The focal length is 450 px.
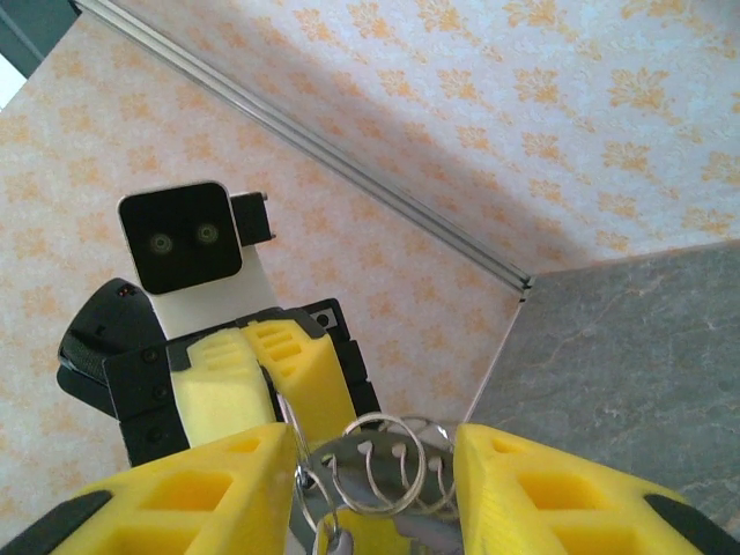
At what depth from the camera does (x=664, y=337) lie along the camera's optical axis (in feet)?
1.676

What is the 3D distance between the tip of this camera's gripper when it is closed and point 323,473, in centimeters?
2.8

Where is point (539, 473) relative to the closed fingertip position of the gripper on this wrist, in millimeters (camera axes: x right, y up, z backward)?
(25, 4, 23)

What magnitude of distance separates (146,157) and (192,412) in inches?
30.53

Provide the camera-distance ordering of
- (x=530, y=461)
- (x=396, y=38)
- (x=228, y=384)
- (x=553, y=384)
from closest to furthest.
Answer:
(x=530, y=461)
(x=228, y=384)
(x=396, y=38)
(x=553, y=384)

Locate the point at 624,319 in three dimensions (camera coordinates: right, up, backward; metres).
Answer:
(0.324, -0.060, -0.581)

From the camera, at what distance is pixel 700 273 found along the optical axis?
1.692ft

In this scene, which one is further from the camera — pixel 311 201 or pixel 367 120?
pixel 311 201

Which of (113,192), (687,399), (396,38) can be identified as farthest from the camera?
(113,192)

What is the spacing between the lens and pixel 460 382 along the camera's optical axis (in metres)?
0.884

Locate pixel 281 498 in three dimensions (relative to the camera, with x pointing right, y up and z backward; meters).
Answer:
(-0.017, -0.042, -0.083)

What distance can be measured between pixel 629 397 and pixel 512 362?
0.259 meters

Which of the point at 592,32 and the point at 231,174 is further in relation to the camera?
the point at 231,174

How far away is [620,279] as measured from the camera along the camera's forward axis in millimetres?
631

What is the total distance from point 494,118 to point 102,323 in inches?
18.32

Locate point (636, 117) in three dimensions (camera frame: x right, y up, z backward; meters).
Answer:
(0.250, 0.149, -0.428)

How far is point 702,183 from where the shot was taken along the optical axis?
457 mm

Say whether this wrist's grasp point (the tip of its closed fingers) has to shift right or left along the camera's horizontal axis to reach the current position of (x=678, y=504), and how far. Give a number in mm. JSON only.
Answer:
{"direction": "right", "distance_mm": 41}

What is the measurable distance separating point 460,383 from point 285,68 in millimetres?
639

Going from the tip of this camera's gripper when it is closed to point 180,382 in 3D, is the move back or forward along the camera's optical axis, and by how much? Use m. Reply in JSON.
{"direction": "forward", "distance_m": 0.036}

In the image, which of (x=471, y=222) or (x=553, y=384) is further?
(x=471, y=222)

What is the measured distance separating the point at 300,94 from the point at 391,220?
284 millimetres

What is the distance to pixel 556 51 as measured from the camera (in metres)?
0.407

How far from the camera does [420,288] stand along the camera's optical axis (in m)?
0.880

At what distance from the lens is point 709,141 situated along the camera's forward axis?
410 millimetres

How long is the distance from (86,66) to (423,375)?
811 millimetres

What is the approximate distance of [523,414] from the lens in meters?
0.660
